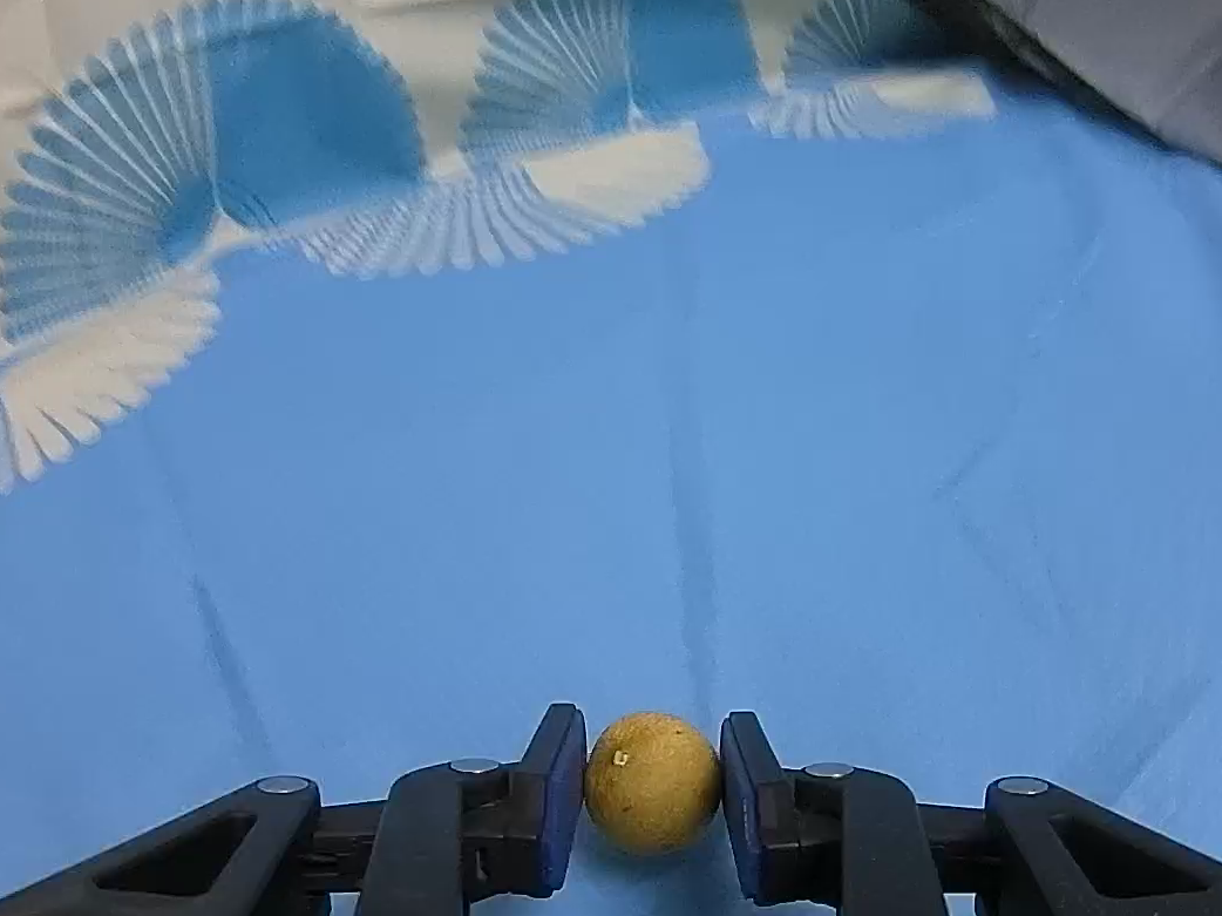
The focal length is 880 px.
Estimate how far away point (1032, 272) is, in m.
0.359
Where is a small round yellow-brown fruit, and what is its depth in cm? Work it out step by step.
Pixel: (652, 772)
Endpoints: (610, 837), (692, 726)
Span in pixels = √((692 - 610)² + (837 - 726)²) = 138 px
Physical span ≈ 2.1 cm
Distance = focal length · physical span / span in pixels = 880 · 2.1 / 138 = 13.4 cm
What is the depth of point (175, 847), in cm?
7.5
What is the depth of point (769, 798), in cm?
10.3
